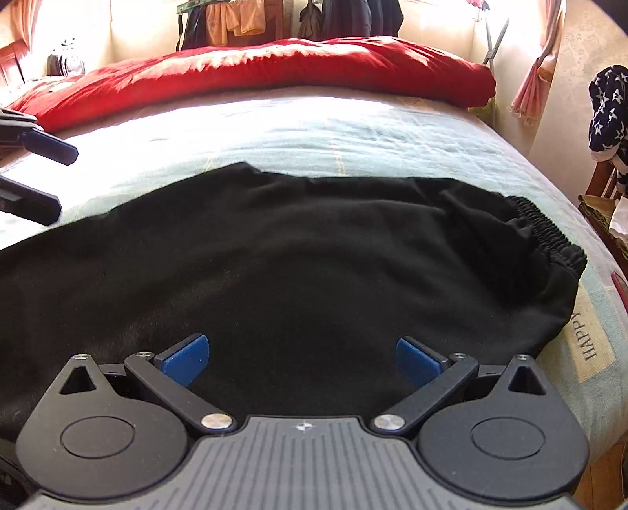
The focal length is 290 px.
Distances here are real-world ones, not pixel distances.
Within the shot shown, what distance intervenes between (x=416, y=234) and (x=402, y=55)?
67.3cm

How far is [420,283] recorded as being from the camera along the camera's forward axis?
204 millimetres

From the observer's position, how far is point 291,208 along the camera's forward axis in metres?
0.255

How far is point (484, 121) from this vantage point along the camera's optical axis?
5.525 ft

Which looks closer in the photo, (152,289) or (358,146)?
(152,289)

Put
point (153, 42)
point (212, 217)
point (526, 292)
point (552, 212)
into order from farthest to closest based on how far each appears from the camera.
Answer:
point (153, 42), point (552, 212), point (212, 217), point (526, 292)

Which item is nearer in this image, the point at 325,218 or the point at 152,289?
the point at 152,289

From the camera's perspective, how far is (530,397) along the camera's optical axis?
2.09 inches

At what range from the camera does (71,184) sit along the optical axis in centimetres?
33.3

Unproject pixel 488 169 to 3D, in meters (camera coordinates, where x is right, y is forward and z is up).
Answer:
(0.291, 0.379, 0.161)

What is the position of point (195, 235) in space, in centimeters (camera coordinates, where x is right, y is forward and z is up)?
(-9.3, 23.4, 2.9)

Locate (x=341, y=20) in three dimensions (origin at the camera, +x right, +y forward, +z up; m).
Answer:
(0.185, 1.091, 1.294)

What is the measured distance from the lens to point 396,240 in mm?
231

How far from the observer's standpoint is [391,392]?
0.494 feet

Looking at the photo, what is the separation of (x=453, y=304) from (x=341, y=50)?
71.0 cm

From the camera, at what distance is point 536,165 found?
1.273m

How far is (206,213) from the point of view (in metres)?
0.254

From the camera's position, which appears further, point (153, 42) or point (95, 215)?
point (153, 42)

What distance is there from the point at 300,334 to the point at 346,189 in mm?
153

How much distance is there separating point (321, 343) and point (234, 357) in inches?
2.09

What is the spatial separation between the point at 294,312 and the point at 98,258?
189 millimetres

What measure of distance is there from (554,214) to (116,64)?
1407mm

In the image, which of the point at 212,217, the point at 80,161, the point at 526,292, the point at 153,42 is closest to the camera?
the point at 526,292
